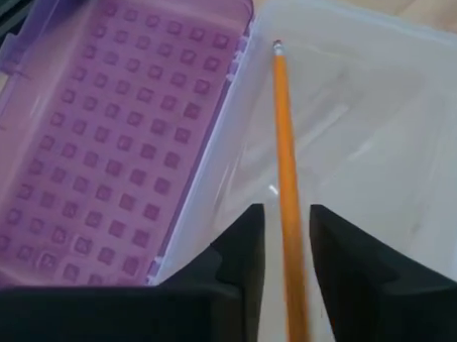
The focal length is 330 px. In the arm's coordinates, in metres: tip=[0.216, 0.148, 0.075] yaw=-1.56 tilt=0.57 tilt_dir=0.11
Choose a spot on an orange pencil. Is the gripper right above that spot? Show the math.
Orange pencil: at (295, 308)
Going straight down, the gripper lands at: (289, 220)
Error right in the picture ≈ 0.001 m
Error up in the picture ≈ -0.024 m
Picture right, in the arm's axes = (cos(yaw), sin(yaw)) = (cos(-1.56), sin(-1.56)) = (0.011, -1.000)
Picture up, in the arm's axes = (-sin(yaw), cos(yaw)) = (1.000, 0.011)
Move = error right × picture right + error up × picture up = 0.001 × (0.011, -1.000) + (-0.024) × (1.000, 0.011) = (-0.024, -0.001) m
Target = tip + move = (0.216, 0.148) + (-0.024, -0.001) = (0.192, 0.147) m
Length of the move = √((-0.024)² + (-0.001)²) = 0.024 m
Lined up (within 0.02 m)? 0.024 ≥ 0.02, so no
